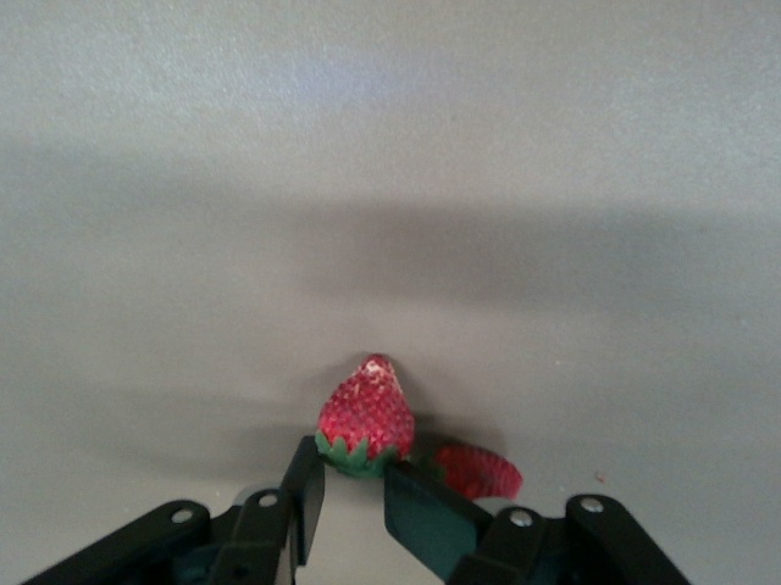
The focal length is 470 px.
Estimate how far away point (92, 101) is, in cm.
13.8
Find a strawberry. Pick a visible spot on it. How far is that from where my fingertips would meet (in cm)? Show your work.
Where the fingertips would meet: at (362, 466), depth ≈ 16.4 cm
Strawberry: at (364, 433), depth ≈ 14.1 cm
Ahead = object depth - fingertip depth = 14.1 - 16.4 = -2.3 cm
Right of the fingertips ≈ 0.2 cm
Down from the fingertips ≈ -1.8 cm
Distance = sqrt(ahead^2 + right^2 + down^2) = sqrt((-2.3)^2 + 0.2^2 + (-1.8)^2) = 2.9 cm
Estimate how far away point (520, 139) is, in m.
0.140
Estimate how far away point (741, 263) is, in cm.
15.0
